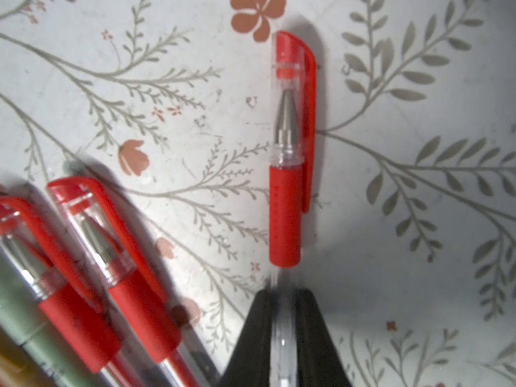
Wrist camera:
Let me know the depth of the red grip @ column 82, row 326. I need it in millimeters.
91 mm

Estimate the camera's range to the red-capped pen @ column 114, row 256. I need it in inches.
3.5 in

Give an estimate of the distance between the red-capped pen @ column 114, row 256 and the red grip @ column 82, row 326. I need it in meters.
0.026 m

